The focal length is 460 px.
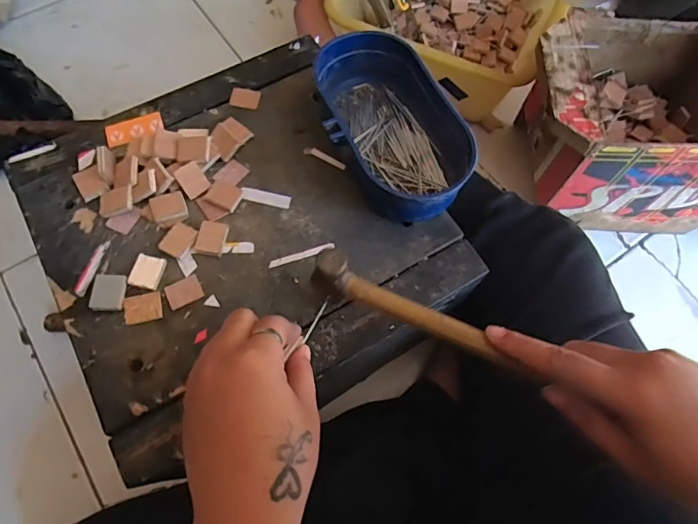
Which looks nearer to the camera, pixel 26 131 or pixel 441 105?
pixel 441 105

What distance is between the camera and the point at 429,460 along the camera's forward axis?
1.373 feet

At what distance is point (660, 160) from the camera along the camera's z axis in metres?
0.443

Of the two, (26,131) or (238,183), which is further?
(26,131)

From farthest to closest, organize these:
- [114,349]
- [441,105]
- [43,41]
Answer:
[43,41]
[441,105]
[114,349]

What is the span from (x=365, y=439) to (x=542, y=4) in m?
0.630

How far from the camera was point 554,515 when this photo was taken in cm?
38.1

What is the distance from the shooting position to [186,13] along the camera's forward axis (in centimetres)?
72.2

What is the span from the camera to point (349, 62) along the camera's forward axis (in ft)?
1.283

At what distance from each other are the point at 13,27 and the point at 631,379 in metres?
0.901

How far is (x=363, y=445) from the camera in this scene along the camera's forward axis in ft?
1.387

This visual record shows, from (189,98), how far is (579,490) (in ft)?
1.508

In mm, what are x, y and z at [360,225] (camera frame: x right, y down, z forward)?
(8, -28, 355)

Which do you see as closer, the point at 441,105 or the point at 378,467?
the point at 441,105

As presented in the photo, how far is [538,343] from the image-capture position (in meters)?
0.256

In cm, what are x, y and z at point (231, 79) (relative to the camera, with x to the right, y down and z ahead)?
(-10.3, -16.0, 40.7)

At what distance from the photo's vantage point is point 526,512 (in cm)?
38.8

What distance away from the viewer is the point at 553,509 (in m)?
0.382

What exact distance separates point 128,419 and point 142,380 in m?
0.025

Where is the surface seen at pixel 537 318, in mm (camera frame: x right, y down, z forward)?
(156, 47, 384)

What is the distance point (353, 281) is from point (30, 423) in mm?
414

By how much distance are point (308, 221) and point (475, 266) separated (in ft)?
0.425

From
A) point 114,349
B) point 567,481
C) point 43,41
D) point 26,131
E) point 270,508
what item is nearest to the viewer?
point 270,508
